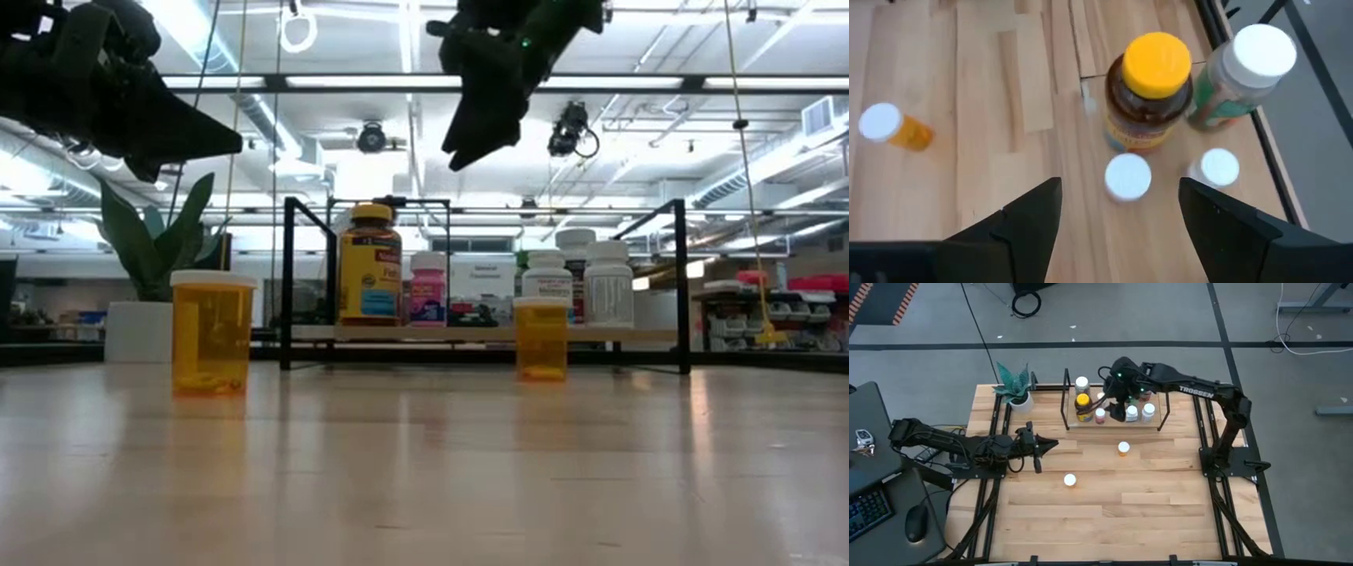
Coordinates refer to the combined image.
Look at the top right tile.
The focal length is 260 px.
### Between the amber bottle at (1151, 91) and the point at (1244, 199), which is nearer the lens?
The amber bottle at (1151, 91).

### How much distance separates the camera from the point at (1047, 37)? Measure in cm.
40.2 centimetres.

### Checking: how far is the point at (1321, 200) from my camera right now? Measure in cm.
108.1 centimetres.

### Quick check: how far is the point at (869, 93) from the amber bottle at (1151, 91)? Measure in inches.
16.8 inches.

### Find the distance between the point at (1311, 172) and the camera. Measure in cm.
111.9 centimetres.

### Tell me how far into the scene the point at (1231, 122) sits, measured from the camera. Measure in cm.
26.6 centimetres.

